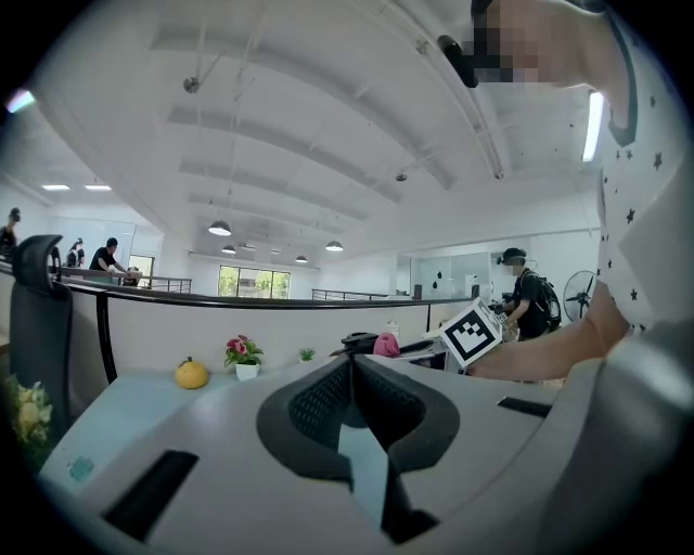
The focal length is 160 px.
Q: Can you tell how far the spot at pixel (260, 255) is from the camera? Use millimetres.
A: 5520 millimetres
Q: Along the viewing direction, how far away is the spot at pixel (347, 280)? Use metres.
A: 5.616 metres
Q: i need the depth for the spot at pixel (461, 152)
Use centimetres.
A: 223.7 centimetres
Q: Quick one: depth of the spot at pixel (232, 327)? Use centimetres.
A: 48.0 centimetres
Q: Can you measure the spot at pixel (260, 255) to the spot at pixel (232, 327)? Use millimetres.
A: 5825 millimetres
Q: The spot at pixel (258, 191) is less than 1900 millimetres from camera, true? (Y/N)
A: N
